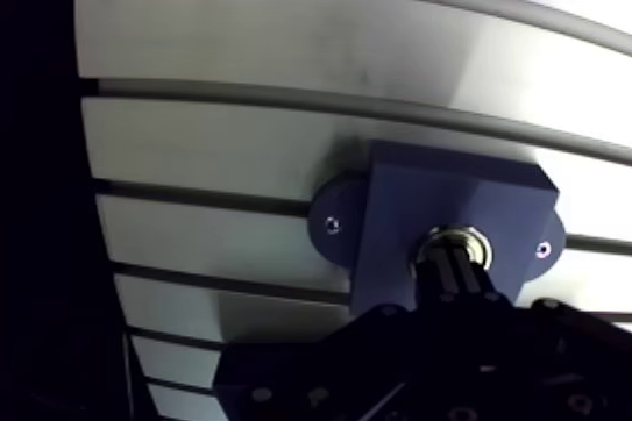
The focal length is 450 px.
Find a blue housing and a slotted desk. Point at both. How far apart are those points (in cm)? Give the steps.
Blue housing: at (403, 221), depth ≈ 17.1 cm
Slotted desk: at (227, 127), depth ≈ 17.5 cm
Gap in the image plane ≈ 8.1 cm
Depth gap = 17.5 − 17.1 = 0.4 cm
Straight-line distance = √(gap in the image plane² + depth gap²) = √(8.1² + 0.4²) = 8.1 cm
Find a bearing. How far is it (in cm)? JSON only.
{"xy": [459, 247], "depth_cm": 17.3}
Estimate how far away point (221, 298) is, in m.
0.226
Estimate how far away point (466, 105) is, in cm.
17.1
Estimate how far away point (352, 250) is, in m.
0.195
